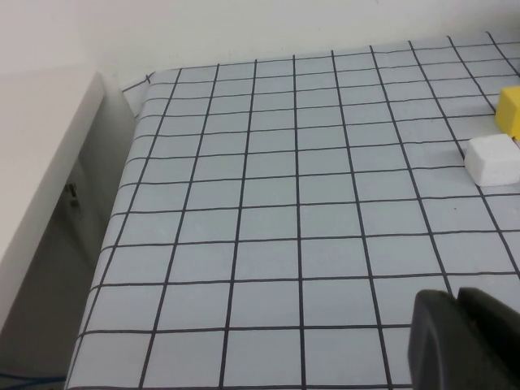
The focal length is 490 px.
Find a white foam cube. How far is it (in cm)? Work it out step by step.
Location: (491, 162)
Opposite edges: (492, 135), (492, 185)
Span in pixels = 185 - 135 = 50 px
Physical span: about 4.2 cm
Depth = focal length * physical span / span in pixels = 490 * 4.2 / 50 = 41.2 cm
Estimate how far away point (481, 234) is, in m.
0.36
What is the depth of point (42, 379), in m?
0.62
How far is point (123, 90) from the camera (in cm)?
64.9
